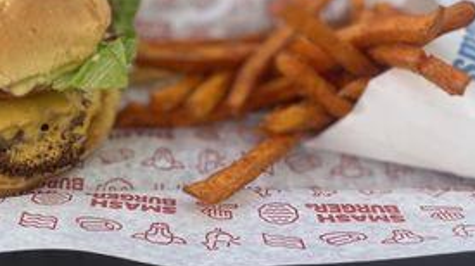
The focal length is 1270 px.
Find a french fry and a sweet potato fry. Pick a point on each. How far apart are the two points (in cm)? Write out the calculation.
French fry: at (215, 116), depth ≈ 55.4 cm
Sweet potato fry: at (270, 52), depth ≈ 56.3 cm
Offset across the image ≈ 3.8 cm
Depth offset = 56.3 − 55.4 = 0.9 cm
Distance = √(offset across the image² + depth offset²) = √(3.8² + 0.9²) = 3.9 cm
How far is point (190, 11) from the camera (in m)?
0.622
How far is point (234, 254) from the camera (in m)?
0.456
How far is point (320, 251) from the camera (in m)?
0.460
